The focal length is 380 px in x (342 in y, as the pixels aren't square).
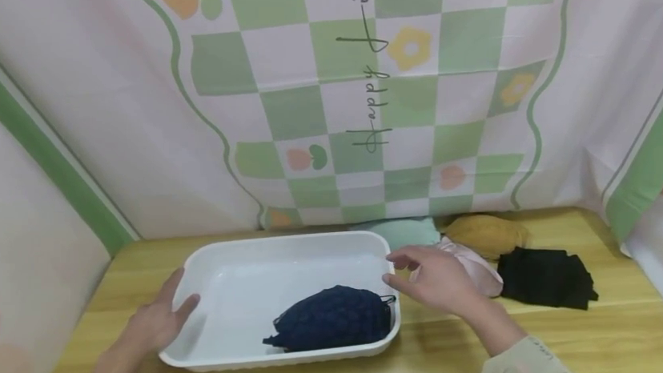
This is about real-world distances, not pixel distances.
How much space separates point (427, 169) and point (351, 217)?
0.19 metres

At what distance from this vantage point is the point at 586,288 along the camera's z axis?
0.60m

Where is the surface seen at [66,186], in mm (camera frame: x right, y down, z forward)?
(-455, 4, 732)

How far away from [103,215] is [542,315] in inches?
32.32

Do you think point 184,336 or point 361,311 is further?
point 184,336

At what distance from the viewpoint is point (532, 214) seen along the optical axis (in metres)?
0.77

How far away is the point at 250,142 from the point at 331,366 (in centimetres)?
41.3

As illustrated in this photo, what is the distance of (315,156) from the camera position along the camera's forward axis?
0.65 m

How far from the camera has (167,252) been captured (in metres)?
0.83

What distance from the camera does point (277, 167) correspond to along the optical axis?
667 mm

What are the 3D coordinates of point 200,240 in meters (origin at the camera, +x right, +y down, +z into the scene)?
(-0.286, 0.134, 0.881)

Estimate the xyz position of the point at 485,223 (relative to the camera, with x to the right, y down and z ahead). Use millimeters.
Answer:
(295, 78, 697)

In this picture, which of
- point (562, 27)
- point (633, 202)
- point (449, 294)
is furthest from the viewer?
point (633, 202)

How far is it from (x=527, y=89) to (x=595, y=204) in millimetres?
363

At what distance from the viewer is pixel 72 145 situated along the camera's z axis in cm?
67.1

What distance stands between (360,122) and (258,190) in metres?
0.25

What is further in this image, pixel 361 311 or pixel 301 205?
pixel 301 205

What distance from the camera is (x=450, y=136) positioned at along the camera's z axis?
2.030ft

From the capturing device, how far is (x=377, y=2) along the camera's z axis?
0.49 meters

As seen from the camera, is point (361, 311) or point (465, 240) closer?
point (361, 311)

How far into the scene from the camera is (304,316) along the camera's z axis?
540mm

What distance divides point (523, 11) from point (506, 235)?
0.41 meters

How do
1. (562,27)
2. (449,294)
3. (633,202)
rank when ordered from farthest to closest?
(633,202), (562,27), (449,294)
